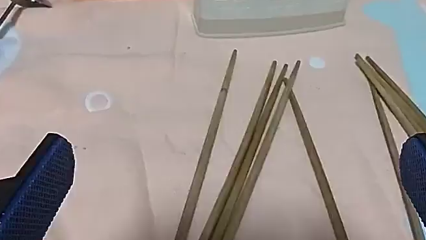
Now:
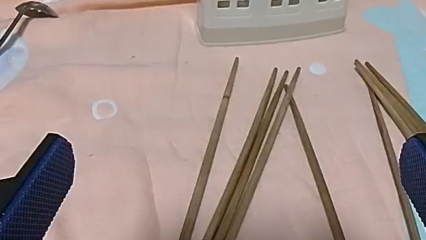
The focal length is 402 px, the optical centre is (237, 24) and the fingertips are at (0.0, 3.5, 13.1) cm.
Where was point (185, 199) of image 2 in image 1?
[181, 195]
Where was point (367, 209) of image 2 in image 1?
[369, 207]
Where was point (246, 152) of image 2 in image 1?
[245, 147]
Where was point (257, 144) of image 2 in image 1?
[256, 138]
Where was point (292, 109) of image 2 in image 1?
[292, 103]
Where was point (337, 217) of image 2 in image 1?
[338, 214]
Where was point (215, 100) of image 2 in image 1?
[213, 92]
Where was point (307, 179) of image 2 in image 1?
[307, 175]
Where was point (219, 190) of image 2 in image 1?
[217, 186]
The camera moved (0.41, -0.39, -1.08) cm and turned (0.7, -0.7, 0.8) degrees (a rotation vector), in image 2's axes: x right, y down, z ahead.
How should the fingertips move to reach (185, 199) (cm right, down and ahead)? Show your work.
Same point in image 1: (181, 195)
Lens distortion: too large to triangulate
Estimated depth ≈ 28.8 cm
Right of the camera ≈ -4.1 cm
Down from the camera ≈ 13.6 cm
From the fingertips = (right, down, depth) - fingertips = (-4.1, 13.6, 28.8) - (0.0, 3.5, 13.1) = (-4.1, 10.1, 15.7) cm
Would the fingertips close on that exact spot? no
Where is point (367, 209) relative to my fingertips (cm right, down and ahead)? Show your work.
Same point in image 1: (369, 207)
Lens distortion: large, but it mostly cancels out here
Corrected for the turn = (369, 207) rotated by (-0.7, 0.7, -0.8) degrees = (378, 212)
Parallax in x = 378 - 367 = 11 px
Pixels from centre = 378 - 237 = 141 px
Depth = (focal length · move right - pixels from centre · move ahead) / parallax = (402 · 0.41 - 141 · (-1.08)) / 11 = (164.82 - (-152.28)) / 11 = 317.1 / 11 = 28.8 cm
Right of the camera ≈ 10.5 cm
Down from the camera ≈ 15.0 cm
From the fingertips = (right, down, depth) - fingertips = (10.5, 15.0, 28.8) - (0.0, 3.5, 13.1) = (10.5, 11.5, 15.7) cm
Would the fingertips close on that exact spot? no
